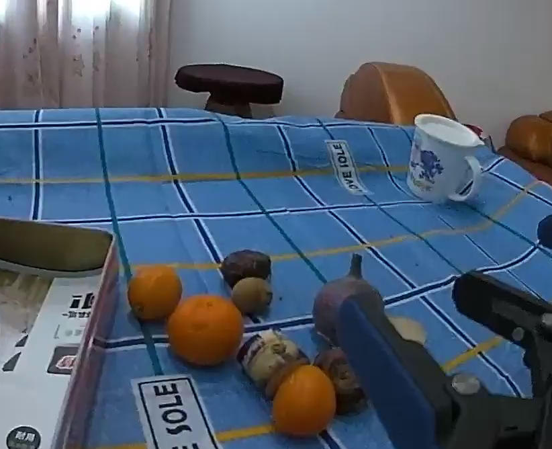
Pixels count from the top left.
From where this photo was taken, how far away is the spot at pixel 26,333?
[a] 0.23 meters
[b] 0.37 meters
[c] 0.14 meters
a

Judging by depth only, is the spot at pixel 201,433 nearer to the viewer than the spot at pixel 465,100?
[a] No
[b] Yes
b

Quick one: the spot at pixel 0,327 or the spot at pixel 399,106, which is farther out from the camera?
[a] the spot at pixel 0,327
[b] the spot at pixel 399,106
b

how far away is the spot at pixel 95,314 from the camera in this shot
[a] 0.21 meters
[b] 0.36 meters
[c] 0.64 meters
a

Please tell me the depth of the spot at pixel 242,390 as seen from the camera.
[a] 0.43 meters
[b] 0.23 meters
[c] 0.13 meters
b

